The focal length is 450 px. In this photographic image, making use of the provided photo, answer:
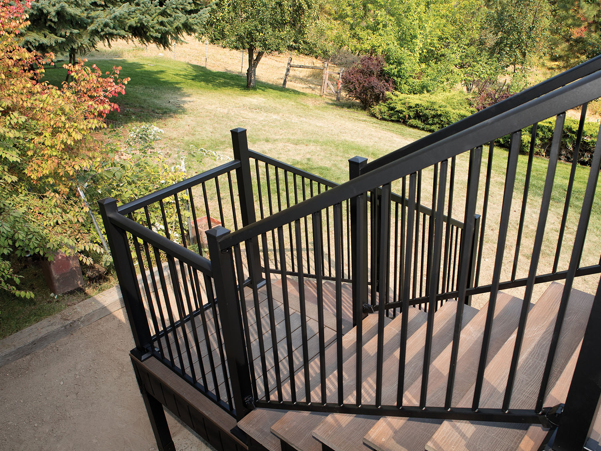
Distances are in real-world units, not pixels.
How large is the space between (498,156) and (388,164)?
11007mm

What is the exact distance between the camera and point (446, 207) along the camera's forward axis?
24.0 ft

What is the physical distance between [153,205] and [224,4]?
10.6 metres

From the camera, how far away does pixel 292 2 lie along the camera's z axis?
538 inches

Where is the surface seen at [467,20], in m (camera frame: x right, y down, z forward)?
(5.89, -7.19, 15.63)

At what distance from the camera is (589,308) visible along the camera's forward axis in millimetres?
2156

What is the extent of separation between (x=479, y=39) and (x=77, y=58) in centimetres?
1263

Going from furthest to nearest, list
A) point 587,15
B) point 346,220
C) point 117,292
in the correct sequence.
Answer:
1. point 587,15
2. point 346,220
3. point 117,292

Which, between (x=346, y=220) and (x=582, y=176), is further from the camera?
(x=582, y=176)

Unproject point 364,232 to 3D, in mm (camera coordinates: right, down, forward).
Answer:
(327, 34, 2305)

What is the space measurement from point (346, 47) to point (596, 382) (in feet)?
58.0

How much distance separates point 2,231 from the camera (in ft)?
11.9

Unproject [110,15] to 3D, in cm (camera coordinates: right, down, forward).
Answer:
(-335, -372, 814)

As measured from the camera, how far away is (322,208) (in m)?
1.46

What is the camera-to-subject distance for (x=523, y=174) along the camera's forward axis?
9.48m

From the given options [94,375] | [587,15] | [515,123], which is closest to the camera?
[515,123]

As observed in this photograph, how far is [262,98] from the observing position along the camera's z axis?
46.9ft

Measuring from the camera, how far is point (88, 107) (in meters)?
4.52

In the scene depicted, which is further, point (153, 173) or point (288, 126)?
point (288, 126)

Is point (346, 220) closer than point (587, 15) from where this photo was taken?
Yes

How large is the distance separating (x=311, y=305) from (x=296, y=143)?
7.21 metres

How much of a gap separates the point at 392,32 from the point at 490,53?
3521 mm

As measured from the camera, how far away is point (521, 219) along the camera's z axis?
6.48ft
